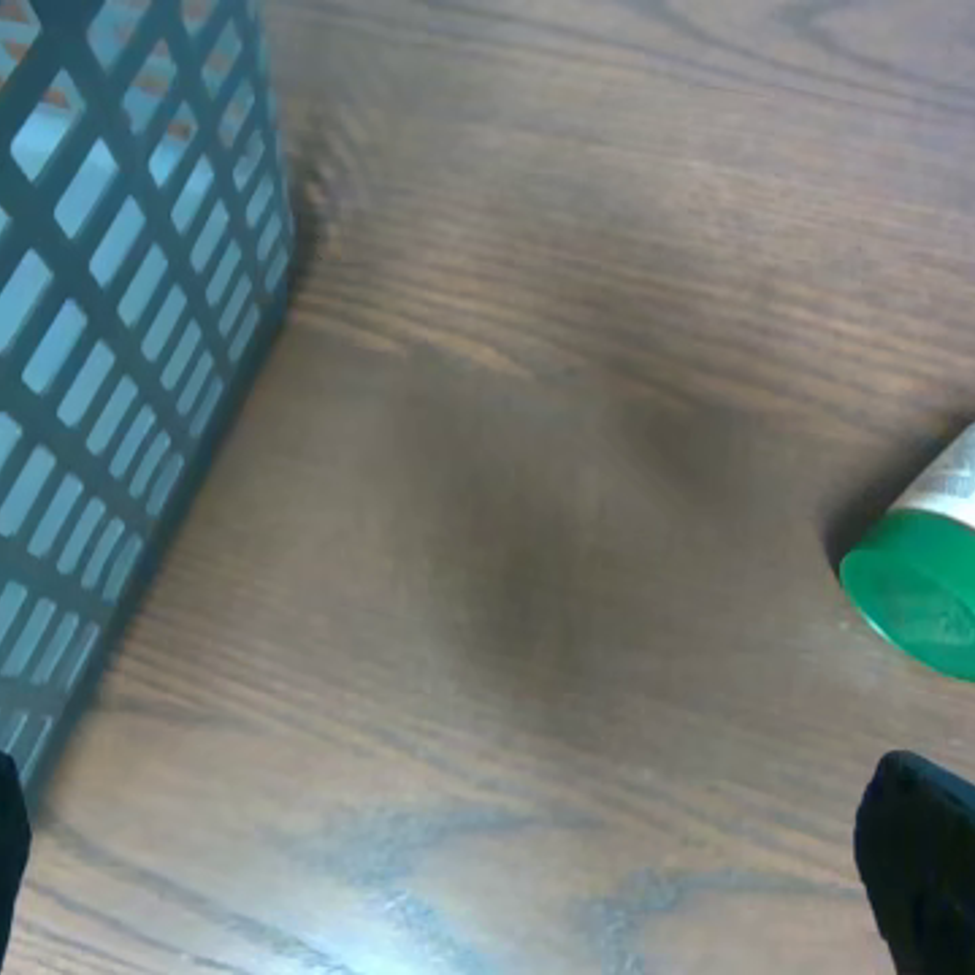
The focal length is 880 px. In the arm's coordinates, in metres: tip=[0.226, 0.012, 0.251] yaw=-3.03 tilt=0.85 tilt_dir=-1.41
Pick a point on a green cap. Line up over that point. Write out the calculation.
Green cap: pixel (943, 591)
Spot straight below the gripper: (469, 835)
Gap right in the image ≈ 0.164 m
Gap up in the image ≈ 0.078 m
Image right, in the arm's axes = (cos(yaw), sin(yaw)) = (cos(-3.03), sin(-3.03)) = (-0.994, -0.111)
Image up, in the arm's axes = (-sin(yaw), cos(yaw)) = (0.111, -0.994)
Move = gap right · image right + gap up · image up = 0.164 · (-0.994, -0.111) + 0.078 · (0.111, -0.994) = (-0.154, -0.096) m
New position = tip + move = (0.226, 0.012) + (-0.154, -0.096) = (0.072, -0.084) m
Length of the move = √((-0.154)² + (-0.096)²) = 0.181 m
Lined up already (within 0.02 m)? 0.181 ≥ 0.02, so no
